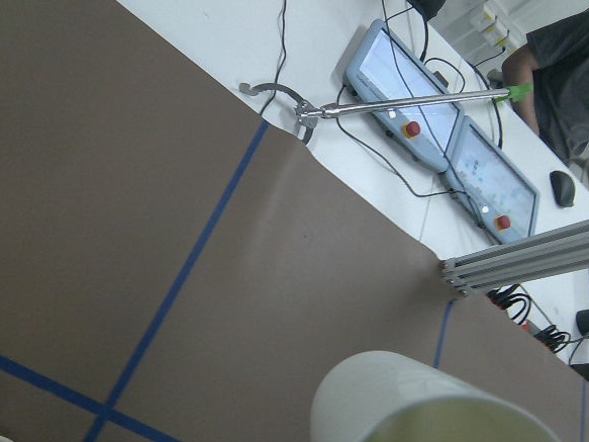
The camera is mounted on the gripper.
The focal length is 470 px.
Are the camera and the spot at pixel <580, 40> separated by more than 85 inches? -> No.
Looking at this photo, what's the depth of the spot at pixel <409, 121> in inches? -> Estimated at 36.8 inches.
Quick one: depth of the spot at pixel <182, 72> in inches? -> I'd say 22.9 inches.
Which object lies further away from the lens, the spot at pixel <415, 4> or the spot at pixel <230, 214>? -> The spot at pixel <415, 4> is deeper.
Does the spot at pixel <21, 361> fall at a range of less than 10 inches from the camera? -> No.
